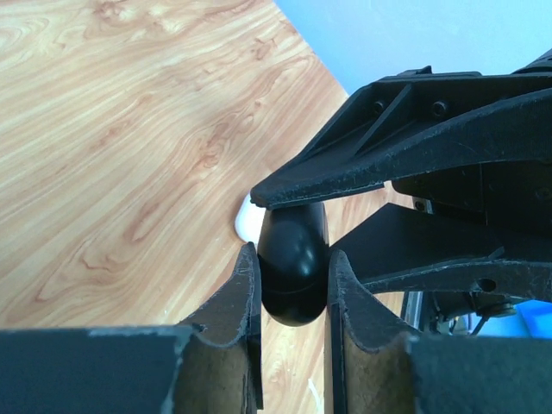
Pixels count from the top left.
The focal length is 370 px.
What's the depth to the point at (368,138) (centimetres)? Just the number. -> 13.9
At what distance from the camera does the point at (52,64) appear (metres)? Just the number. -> 0.359
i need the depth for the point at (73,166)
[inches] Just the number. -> 13.1
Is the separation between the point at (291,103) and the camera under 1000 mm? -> yes
